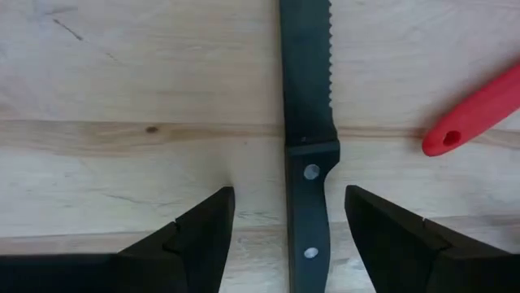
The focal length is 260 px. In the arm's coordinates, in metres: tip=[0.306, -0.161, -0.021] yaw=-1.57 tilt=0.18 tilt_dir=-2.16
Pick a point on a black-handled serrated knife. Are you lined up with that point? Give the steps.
Black-handled serrated knife: pixel (307, 163)
Going straight down, the gripper lands at: (286, 195)
Error right in the picture ≈ 0.004 m
Error up in the picture ≈ 0.020 m
Picture right, in the arm's axes = (cos(yaw), sin(yaw)) = (cos(-1.57), sin(-1.57)) = (0.001, -1.000)
Picture up, in the arm's axes = (-sin(yaw), cos(yaw)) = (1.000, 0.001)
Move = error right × picture right + error up × picture up = 0.004 × (0.001, -1.000) + 0.020 × (1.000, 0.001) = (0.020, -0.004) m
New position = tip + move = (0.306, -0.161) + (0.020, -0.004) = (0.326, -0.165) m
Length of the move = √(0.020² + (-0.004)²) = 0.02040 m
Lined up (within 0.02 m)? 0.02040 ≥ 0.02, so no
